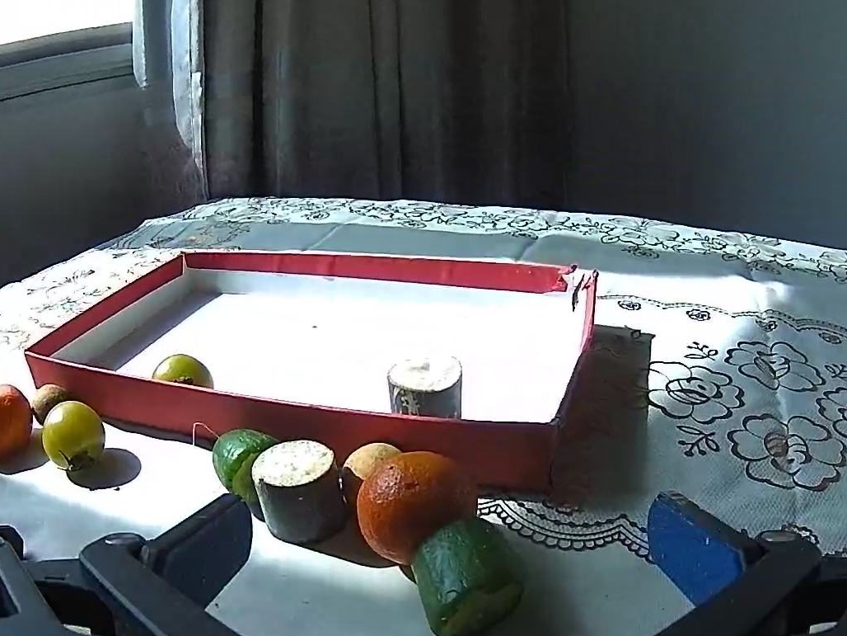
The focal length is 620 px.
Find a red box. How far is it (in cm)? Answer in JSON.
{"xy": [385, 299], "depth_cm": 43.5}
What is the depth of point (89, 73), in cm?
79.2
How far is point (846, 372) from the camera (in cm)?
34.2
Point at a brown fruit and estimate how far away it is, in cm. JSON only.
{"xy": [413, 496], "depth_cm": 20.4}
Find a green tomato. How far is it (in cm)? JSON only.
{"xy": [74, 429], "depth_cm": 25.9}
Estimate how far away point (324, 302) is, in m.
0.441
